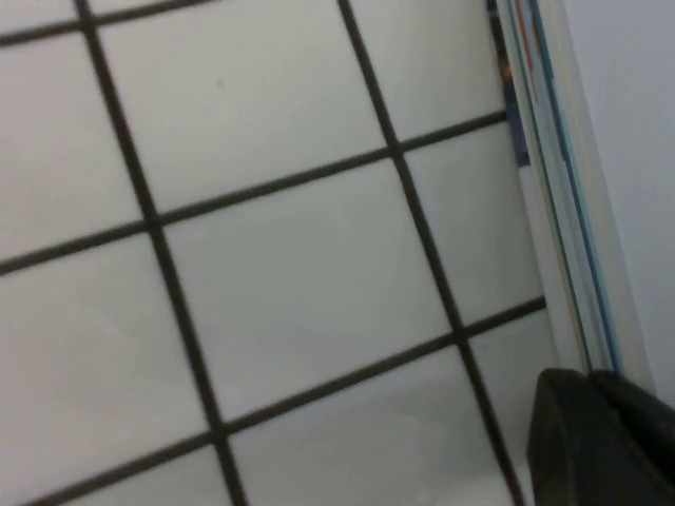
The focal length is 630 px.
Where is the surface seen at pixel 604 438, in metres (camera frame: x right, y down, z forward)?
(0.037, 0.024, 0.087)

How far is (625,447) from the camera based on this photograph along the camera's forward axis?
3.34 inches

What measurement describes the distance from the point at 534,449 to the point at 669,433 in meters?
0.030

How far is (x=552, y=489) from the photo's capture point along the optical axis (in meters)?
0.100

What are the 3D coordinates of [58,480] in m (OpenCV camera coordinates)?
(-0.059, 0.047, 0.139)

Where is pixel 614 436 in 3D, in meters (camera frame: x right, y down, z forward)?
(0.038, 0.024, 0.087)

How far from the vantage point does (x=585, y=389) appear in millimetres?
103

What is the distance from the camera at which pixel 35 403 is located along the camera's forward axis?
0.140 meters

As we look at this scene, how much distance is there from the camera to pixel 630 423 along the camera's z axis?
94mm

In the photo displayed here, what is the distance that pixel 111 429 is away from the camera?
0.468 feet

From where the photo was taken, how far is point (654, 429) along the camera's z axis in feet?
0.295

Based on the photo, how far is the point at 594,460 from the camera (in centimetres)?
8.2

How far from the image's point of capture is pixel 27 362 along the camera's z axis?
141mm
